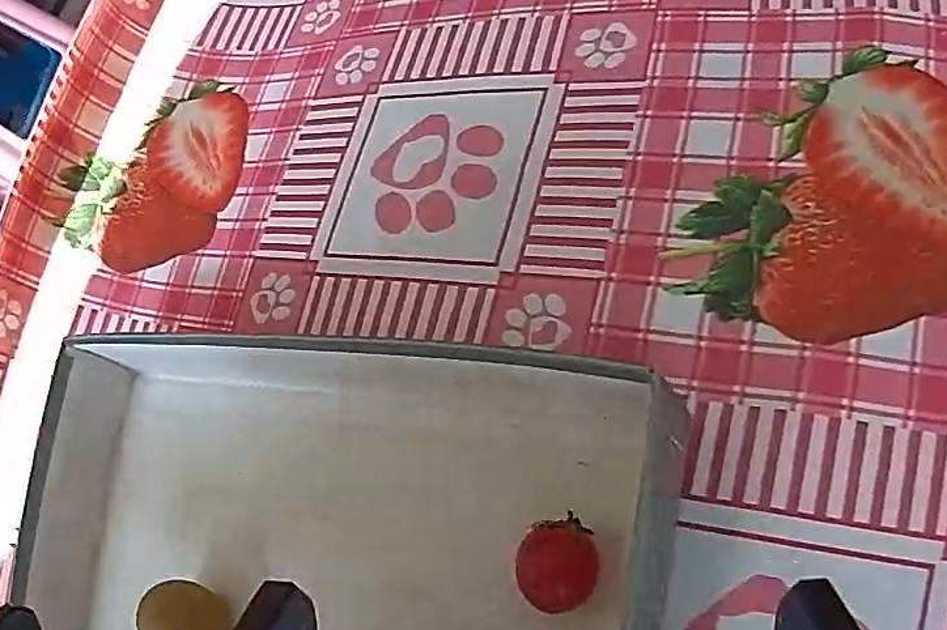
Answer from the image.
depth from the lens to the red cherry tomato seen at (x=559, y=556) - 18cm.
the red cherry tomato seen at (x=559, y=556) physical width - 2cm.
